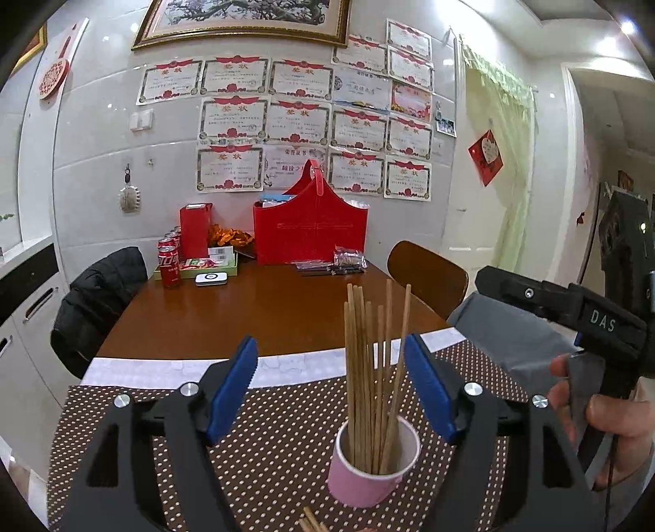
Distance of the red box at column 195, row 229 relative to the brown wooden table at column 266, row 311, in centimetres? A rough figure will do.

Roughly 46 cm in a straight line.

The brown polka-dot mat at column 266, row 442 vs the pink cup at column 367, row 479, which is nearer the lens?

It looks like the pink cup is nearer.

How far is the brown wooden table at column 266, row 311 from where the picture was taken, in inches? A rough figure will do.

Estimated at 23 in.

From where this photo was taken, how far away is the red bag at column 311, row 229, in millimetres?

It's about 873 mm away.

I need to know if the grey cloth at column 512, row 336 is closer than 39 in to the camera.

Yes

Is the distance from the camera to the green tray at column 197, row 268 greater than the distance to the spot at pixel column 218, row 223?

No

